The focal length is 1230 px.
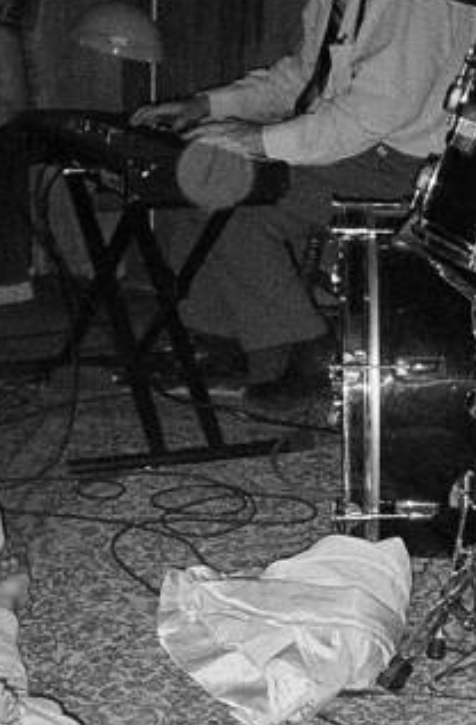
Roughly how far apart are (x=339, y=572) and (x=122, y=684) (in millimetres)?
461

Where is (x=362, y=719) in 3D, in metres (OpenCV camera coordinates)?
(0.21, 0.62, 2.07)

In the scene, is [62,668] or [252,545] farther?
[252,545]

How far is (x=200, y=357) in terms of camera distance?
4.15 m

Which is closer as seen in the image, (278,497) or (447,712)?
(447,712)

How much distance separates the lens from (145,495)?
3.04 m

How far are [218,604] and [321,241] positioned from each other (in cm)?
149

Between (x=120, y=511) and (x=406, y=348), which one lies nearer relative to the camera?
(x=406, y=348)

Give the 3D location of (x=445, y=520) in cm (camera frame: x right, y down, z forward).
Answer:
(41, 31, 237)

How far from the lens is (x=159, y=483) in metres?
3.12

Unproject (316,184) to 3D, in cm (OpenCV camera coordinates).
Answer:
(23, -51, 361)

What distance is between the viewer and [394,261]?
2387mm

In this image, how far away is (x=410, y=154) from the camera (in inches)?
136

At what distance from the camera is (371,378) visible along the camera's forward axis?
229 cm

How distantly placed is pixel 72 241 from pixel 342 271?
2.71 m

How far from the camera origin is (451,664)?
220cm

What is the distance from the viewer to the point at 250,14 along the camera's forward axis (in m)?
5.34

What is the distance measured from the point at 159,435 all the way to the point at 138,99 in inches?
111

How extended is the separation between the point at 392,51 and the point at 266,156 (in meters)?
0.44

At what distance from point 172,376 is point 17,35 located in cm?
129

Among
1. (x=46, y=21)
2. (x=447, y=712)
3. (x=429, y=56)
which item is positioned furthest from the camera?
(x=46, y=21)

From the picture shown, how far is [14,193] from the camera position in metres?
4.87

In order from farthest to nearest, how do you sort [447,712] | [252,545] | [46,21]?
[46,21], [252,545], [447,712]
